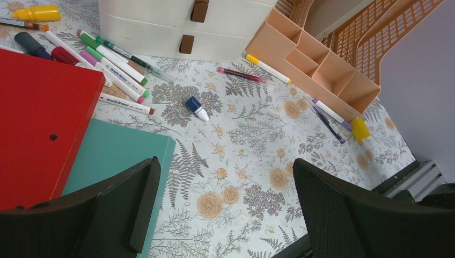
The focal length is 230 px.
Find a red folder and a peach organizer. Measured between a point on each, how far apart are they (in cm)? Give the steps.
Red folder: at (49, 90), depth ≈ 30.3 cm
Peach organizer: at (281, 45), depth ≈ 49.2 cm
Difference across the image ≈ 37.5 cm
Depth difference = 49.2 - 30.3 = 18.9 cm
Straight-line distance = √(difference across the image² + depth difference²) = √(37.5² + 18.9²) = 42.0 cm
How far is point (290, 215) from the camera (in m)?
0.417
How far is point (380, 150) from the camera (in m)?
0.608
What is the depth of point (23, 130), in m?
0.277
